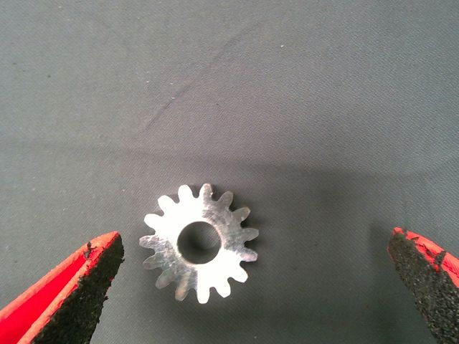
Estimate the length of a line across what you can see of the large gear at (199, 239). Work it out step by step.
Physical size ≈ 3.8 cm
Edge pixels: (199, 195), (199, 301)
Size in the image = 301 - 195 = 106 px
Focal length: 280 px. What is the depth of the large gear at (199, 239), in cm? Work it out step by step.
Depth = focal length × physical size / size in the image = 280 × 3.8 / 106 = 10.0 cm
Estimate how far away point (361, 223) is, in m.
0.121
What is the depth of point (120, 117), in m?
0.121
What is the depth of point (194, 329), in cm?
11.8
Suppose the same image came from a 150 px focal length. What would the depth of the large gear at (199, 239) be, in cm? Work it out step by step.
Depth = focal length × physical size / size in the image = 150 × 3.8 / 106 = 5.4 cm
